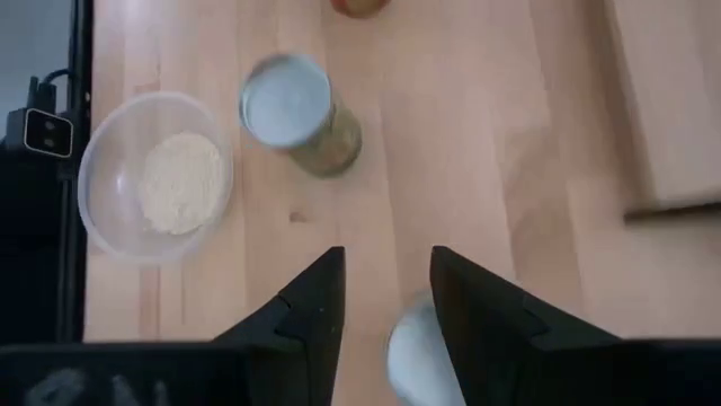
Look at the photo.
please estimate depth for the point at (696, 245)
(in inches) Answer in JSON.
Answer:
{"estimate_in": 10.3}
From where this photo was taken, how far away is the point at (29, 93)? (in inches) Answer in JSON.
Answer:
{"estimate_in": 14.7}
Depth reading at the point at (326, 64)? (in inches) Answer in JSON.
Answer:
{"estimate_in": 13.8}
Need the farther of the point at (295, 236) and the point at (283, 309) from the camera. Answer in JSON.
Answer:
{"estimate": "point at (295, 236)"}
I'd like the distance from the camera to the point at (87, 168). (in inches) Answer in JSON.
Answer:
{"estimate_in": 13.4}
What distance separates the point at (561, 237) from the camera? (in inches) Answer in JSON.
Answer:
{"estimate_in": 11.1}
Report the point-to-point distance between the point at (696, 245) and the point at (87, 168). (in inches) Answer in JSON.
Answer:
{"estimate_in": 20.1}
